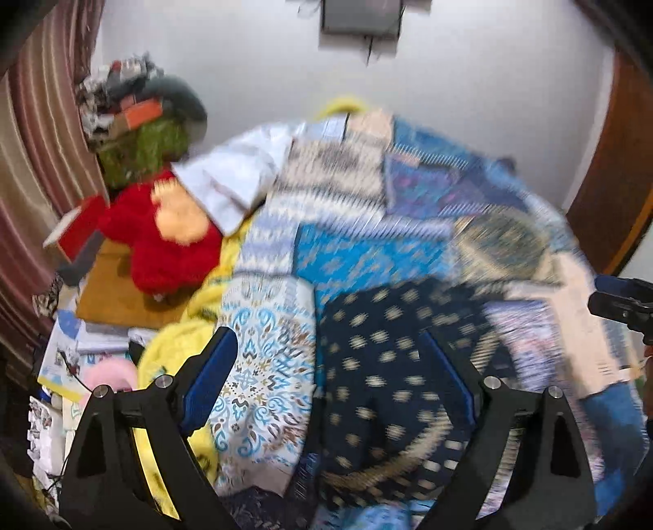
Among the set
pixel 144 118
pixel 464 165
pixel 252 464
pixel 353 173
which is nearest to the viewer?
pixel 252 464

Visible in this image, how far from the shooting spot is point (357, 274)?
374 mm

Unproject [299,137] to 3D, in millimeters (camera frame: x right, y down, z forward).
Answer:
(-73, -340, 617)

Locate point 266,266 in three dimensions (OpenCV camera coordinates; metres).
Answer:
(-0.079, 0.005, 0.322)

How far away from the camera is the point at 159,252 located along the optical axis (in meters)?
0.33

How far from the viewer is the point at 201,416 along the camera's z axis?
66 millimetres

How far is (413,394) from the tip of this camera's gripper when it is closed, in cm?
11.9

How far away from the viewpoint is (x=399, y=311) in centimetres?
23.3

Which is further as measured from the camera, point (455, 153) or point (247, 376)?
point (455, 153)

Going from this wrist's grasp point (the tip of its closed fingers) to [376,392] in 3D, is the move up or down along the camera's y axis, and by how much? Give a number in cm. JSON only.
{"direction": "down", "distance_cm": 7.2}

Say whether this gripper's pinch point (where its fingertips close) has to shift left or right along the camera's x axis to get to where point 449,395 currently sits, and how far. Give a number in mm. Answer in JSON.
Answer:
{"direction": "right", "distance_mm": 46}

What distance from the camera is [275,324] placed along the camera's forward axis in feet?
0.84

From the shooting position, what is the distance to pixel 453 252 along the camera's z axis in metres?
0.38

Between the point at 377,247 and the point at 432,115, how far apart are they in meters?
1.33

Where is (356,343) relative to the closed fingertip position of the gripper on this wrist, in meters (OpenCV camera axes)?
(0.027, 0.038, 0.085)

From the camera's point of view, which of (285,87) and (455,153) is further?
(285,87)

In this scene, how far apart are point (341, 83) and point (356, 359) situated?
4.718 feet

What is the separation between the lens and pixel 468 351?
21.9 cm

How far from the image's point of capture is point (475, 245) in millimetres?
376

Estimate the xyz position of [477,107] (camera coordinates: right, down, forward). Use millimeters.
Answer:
(951, -979, 1139)

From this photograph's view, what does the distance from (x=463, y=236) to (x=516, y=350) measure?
214 mm

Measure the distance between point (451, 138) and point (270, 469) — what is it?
5.745ft

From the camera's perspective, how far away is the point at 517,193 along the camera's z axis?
53.6cm

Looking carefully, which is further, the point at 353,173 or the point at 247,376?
the point at 353,173

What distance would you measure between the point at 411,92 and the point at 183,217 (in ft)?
4.60

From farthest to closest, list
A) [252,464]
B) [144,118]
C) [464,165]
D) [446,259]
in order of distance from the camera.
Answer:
1. [144,118]
2. [464,165]
3. [446,259]
4. [252,464]

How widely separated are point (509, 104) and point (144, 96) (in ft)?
7.06
